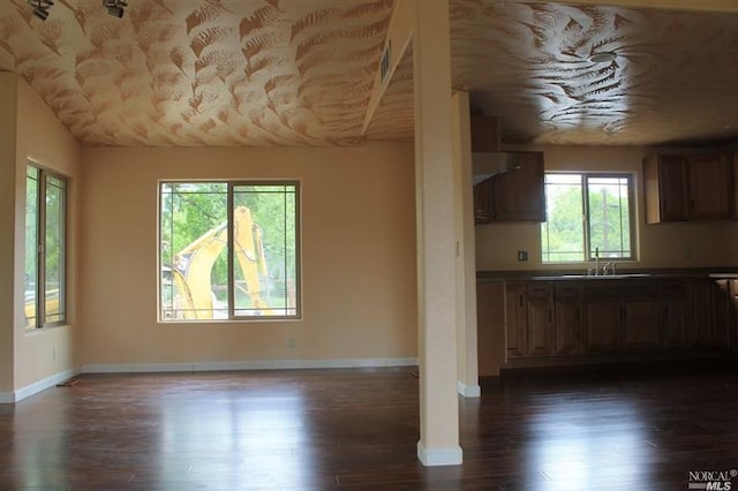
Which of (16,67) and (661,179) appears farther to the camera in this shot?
(661,179)

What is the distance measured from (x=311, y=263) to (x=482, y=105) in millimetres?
2383

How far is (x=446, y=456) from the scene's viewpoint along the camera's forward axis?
2.91 m

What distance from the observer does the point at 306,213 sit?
19.2 feet

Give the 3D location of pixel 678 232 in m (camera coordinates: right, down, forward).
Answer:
(3.60, -0.15, 6.39)

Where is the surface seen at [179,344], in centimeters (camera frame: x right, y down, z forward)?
(-197, 103, 572)

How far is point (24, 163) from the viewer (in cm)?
460

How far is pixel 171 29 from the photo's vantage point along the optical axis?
3.77m

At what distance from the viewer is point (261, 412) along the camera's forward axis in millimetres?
4023

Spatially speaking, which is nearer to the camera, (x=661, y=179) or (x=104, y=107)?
(x=104, y=107)

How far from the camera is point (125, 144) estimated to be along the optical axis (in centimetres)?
570

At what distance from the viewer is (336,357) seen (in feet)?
19.1

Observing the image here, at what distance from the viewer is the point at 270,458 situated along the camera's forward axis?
10.0 feet

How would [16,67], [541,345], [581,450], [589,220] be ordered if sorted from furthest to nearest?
1. [589,220]
2. [541,345]
3. [16,67]
4. [581,450]

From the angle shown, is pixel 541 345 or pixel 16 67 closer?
pixel 16 67

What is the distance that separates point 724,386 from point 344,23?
4253 millimetres

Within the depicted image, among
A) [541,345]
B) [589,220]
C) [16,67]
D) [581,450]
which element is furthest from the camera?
[589,220]

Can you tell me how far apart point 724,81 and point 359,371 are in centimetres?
404

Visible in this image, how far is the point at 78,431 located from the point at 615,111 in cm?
499

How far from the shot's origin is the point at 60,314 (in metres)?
5.41

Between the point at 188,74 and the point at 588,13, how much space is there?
2.93m

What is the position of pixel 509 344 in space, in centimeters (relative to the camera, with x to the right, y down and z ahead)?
(132, 93, 517)

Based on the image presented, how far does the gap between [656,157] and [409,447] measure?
4662 millimetres
